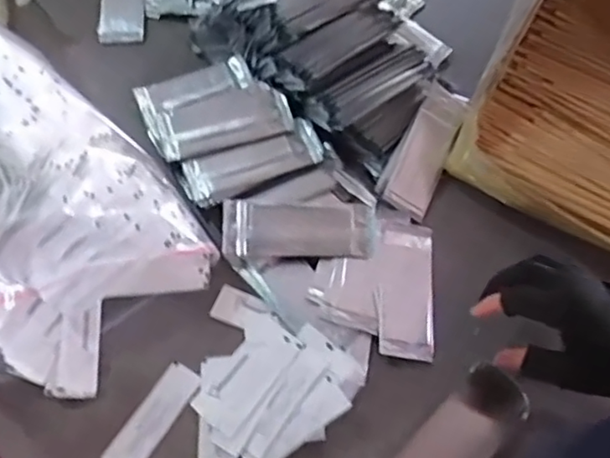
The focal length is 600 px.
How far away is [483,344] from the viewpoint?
0.53 m

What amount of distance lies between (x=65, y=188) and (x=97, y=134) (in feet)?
0.23

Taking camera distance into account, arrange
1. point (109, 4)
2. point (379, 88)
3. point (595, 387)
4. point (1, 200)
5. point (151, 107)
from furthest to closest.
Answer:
point (109, 4), point (151, 107), point (379, 88), point (1, 200), point (595, 387)

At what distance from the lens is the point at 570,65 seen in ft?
2.02

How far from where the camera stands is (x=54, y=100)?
503 millimetres

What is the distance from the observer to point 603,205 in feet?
1.78

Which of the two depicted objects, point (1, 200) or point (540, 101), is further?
point (540, 101)

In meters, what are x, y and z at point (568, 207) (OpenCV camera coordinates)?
(0.239, -0.019, 0.539)

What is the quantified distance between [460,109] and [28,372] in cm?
45.3

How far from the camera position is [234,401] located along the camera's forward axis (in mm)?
487

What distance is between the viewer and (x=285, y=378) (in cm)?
48.8

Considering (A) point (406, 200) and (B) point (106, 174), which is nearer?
(B) point (106, 174)

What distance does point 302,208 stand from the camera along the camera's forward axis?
0.54m

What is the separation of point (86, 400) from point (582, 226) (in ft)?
1.48

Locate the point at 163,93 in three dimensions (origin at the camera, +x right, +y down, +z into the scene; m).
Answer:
(-0.146, -0.140, 0.615)

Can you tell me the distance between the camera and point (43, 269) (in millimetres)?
477

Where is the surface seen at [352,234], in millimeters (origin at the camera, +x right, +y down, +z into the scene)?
(43, 5, 538)

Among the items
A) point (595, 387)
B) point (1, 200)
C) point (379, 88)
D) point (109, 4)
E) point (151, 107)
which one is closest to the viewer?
point (595, 387)

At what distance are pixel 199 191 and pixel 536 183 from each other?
0.31 meters

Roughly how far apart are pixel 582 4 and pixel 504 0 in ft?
0.86

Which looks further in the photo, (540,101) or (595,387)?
(540,101)

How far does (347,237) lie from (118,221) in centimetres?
19.7

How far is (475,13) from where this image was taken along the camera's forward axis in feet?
3.00
